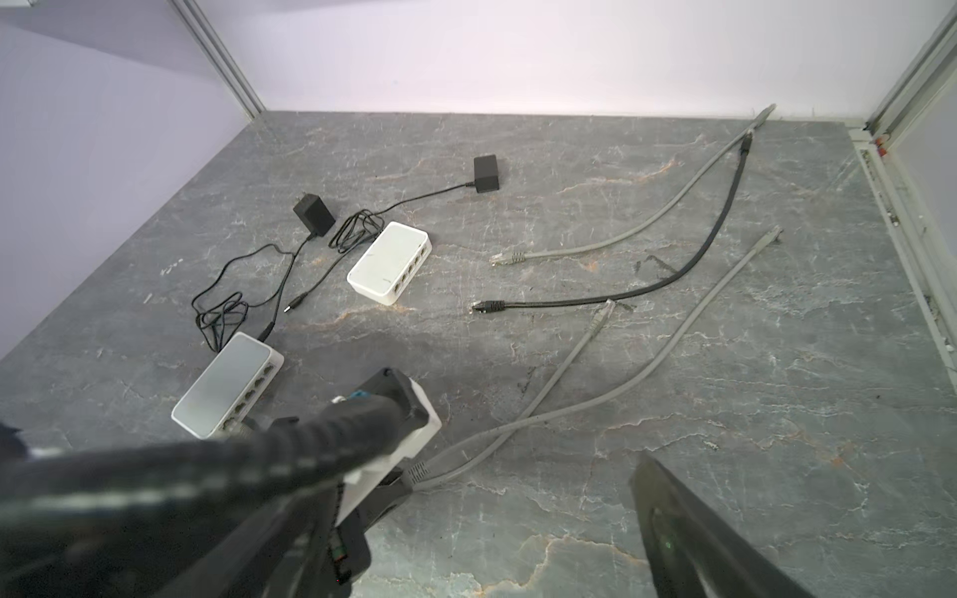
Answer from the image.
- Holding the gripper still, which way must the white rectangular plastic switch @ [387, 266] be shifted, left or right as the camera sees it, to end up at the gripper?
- Right
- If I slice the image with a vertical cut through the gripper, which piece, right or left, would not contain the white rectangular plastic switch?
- Right
